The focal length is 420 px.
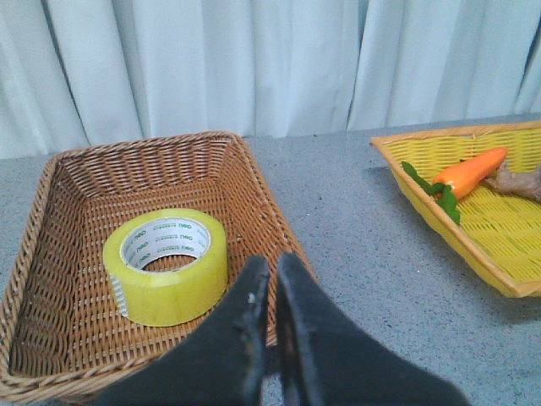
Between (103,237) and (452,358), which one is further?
(103,237)

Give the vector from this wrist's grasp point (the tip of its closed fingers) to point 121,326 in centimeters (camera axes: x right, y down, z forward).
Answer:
(-13.1, 9.0, 25.2)

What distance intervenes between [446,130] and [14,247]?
562 mm

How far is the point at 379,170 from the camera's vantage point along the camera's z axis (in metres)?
0.624

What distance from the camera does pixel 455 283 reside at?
434mm

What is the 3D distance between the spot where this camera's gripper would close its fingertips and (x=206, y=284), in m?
0.255

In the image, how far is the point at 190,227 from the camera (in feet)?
1.357

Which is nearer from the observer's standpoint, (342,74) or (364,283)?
(364,283)

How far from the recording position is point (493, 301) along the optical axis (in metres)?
0.415

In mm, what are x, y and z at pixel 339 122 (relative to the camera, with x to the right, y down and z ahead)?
(117, -109, 713)

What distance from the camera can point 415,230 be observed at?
0.505 meters

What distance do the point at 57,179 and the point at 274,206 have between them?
0.258 metres

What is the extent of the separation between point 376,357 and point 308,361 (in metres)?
0.011

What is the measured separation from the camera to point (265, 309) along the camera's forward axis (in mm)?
83

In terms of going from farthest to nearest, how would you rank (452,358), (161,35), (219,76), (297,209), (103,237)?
1. (219,76)
2. (161,35)
3. (297,209)
4. (103,237)
5. (452,358)

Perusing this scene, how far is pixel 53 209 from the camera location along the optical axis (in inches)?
17.59

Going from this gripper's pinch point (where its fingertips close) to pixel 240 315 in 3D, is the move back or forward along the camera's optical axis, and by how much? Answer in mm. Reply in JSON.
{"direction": "back", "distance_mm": 40}

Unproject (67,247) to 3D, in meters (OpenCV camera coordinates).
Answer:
(-0.209, 0.063, 0.431)

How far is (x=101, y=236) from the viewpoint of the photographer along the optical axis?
467 millimetres

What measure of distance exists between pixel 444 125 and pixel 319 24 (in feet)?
1.052

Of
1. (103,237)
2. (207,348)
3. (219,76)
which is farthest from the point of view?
(219,76)

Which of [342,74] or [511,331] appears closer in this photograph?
[511,331]

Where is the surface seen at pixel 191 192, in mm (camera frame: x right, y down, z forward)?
(-103, 8, 540)

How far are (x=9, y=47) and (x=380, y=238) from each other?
52.2 cm

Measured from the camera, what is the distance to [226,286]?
1.321 ft

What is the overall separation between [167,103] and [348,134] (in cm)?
30.6

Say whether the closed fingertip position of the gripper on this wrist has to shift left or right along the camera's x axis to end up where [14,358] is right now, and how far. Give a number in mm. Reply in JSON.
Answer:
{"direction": "left", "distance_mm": 175}
